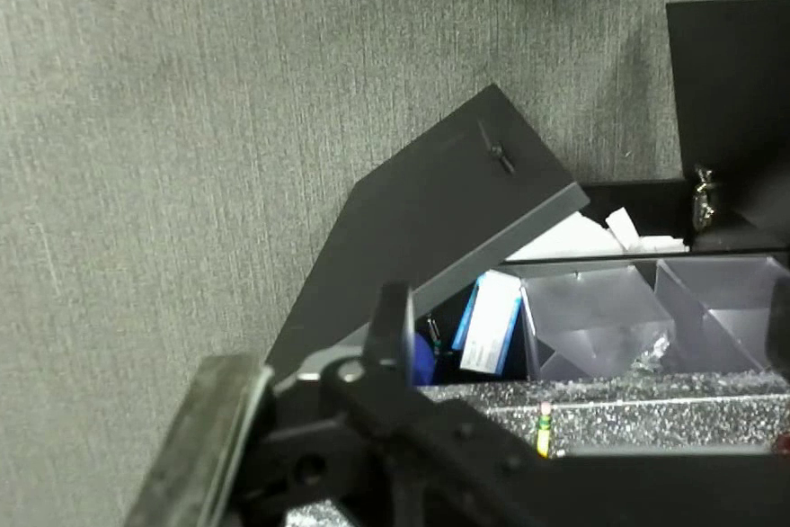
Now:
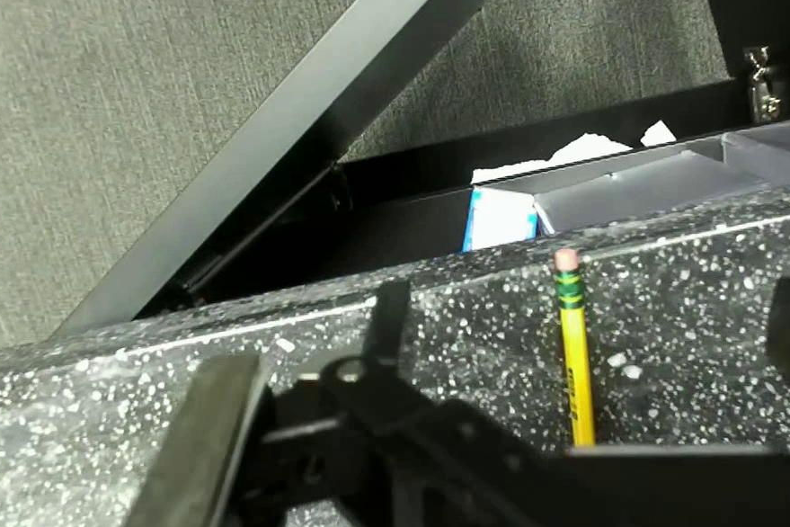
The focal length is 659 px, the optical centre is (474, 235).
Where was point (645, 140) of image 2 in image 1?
[610, 222]
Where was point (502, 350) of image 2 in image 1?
hidden
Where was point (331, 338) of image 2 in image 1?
hidden
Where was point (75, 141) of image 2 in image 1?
[141, 133]
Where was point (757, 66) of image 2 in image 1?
[702, 181]
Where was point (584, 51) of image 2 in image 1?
[574, 130]
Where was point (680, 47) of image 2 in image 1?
[651, 139]
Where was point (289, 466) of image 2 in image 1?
on the gripper
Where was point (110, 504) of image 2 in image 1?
hidden
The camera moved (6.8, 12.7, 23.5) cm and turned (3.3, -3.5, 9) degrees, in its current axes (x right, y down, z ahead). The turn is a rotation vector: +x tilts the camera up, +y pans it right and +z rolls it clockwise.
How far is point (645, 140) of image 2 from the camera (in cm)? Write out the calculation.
Same point in image 1: (610, 222)
Lens distortion: small
Without the rotation = (610, 222) rotated by (-3.3, 3.5, -9) degrees = (652, 235)
Shift in y = 235 - 140 = 95 px
Pixels from centre = 235 - 235 = 0 px
Depth = (focal length * move down - pixels from centre * move ahead) / shift = (659 * 12.7 - 0 * 23.5) / 95 = (8369.3 - 0) / 95 = 8369.3 / 95 = 88.1 cm
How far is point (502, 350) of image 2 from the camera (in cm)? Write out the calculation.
Same point in image 1: hidden, so can't triangulate
Depth by eye ~ 22.4 cm
